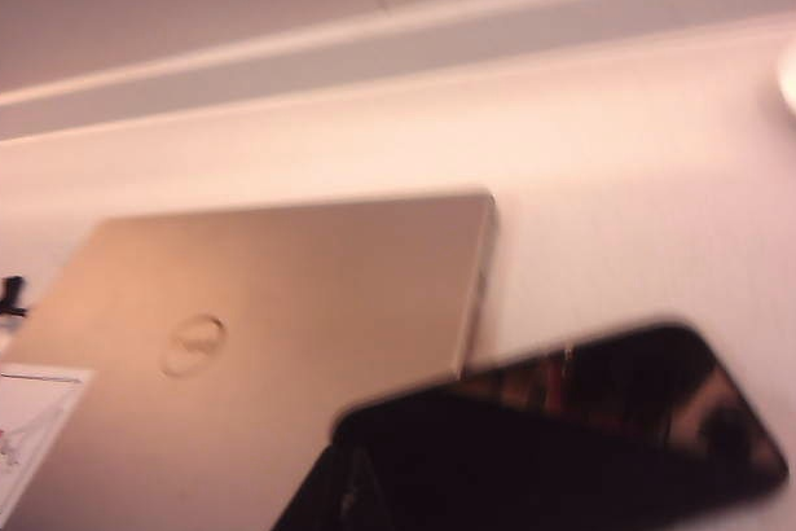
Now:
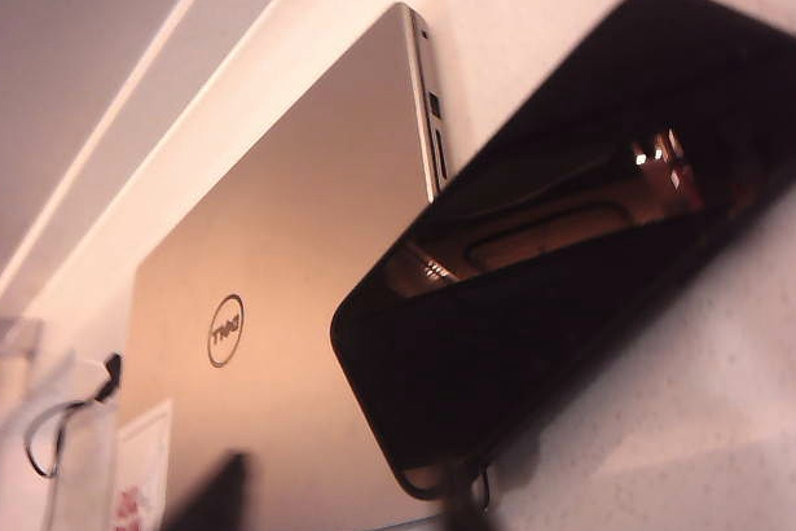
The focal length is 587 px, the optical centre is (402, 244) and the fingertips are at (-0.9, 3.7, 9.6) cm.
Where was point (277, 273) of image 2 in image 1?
[277, 331]
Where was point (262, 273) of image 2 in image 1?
[261, 321]
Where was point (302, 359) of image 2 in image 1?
[273, 423]
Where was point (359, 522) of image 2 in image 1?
out of view
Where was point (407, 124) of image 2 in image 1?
[457, 291]
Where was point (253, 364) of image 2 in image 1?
[213, 396]
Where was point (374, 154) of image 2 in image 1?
[417, 294]
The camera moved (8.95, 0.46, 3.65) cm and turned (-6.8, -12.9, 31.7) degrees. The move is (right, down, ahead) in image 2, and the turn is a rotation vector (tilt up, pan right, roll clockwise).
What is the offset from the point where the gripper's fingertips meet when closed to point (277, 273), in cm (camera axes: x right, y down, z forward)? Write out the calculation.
Match in image 1: (277, 331)
Lens distortion: small
Without the rotation = (277, 331) rotated by (6.8, 12.9, -31.7) degrees = (449, 279)
Parallax in x = 449 − 277 = 172 px
Pixels from centre = 449 − 402 = 47 px
Depth = (focal length × move right − pixels from centre × move ahead) / parallax = (587 × 8.95 − 47 × 3.65) / 172 = (5253.65 − 171.55) / 172 = 5082.1 / 172 = 29.5 cm
Right of the camera = (x − centre x) × depth / focal length = (277 − 402) × 29.5 / 587 = -6.3 cm
Down from the camera = (y − centre y) × depth / focal length = (273 − 244) × 29.5 / 587 = 1.5 cm
From the fingertips = (right, down, depth) − fingertips = (-6.3, 1.5, 29.5) − (-0.9, 3.7, 9.6) = (-5.4, -2.2, 19.9) cm
If I closed now, would that point be between the fingertips? no
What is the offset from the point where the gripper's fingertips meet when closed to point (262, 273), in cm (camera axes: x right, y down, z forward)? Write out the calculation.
Match in image 1: (261, 321)
Lens distortion: small
Without the rotation = (261, 321) rotated by (6.8, 12.9, -31.7) degrees = (431, 278)
Parallax in x = 431 − 262 = 169 px
Pixels from centre = 431 − 402 = 29 px
Depth = (focal length × move right − pixels from centre × move ahead) / parallax = (587 × 8.95 − 29 × 3.65) / 169 = (5253.65 − 105.85) / 169 = 5147.8 / 169 = 30.5 cm
Right of the camera = (x − centre x) × depth / focal length = (262 − 402) × 30.5 / 587 = -7.3 cm
Down from the camera = (y − centre y) × depth / focal length = (273 − 244) × 30.5 / 587 = 1.5 cm
From the fingertips = (right, down, depth) − fingertips = (-7.3, 1.5, 30.5) − (-0.9, 3.7, 9.6) = (-6.4, -2.2, 20.9) cm
If I closed now, would that point be between the fingertips? no
